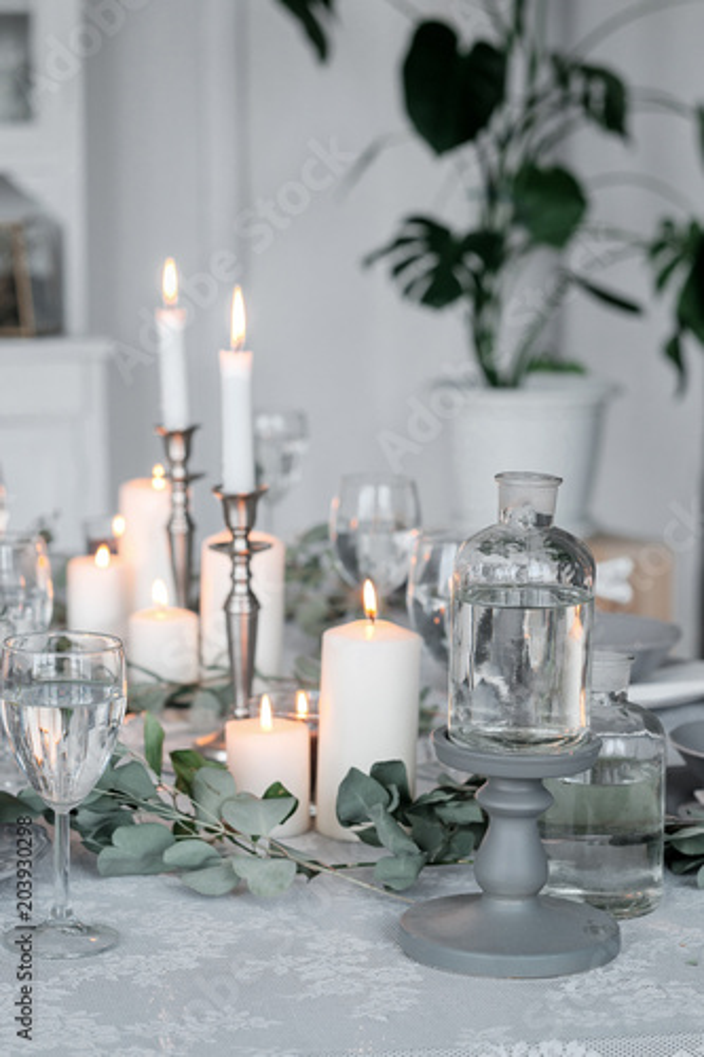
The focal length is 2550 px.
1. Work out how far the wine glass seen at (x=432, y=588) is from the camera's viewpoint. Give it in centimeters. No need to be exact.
205
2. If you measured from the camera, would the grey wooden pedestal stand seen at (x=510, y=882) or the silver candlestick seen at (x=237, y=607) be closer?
grey wooden pedestal stand
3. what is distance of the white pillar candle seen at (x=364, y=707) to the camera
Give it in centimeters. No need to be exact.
182
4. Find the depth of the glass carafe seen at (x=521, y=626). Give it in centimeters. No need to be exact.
162
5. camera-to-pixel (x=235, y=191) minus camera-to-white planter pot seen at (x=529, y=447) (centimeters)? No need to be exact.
72
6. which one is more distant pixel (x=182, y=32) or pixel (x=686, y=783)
pixel (x=182, y=32)
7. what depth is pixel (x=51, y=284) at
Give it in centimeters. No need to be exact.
444
